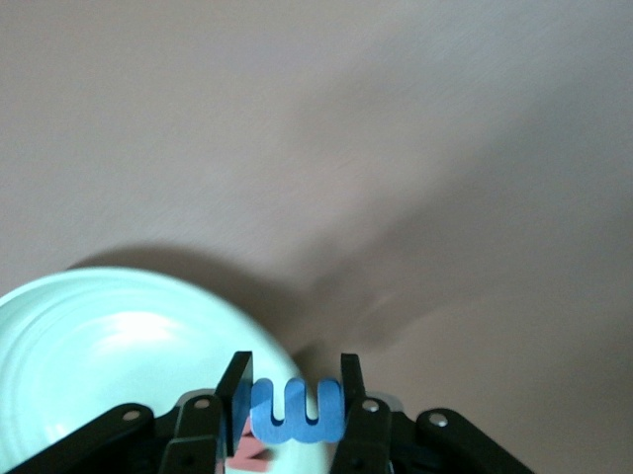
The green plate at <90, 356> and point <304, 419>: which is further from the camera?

I think the green plate at <90, 356>.

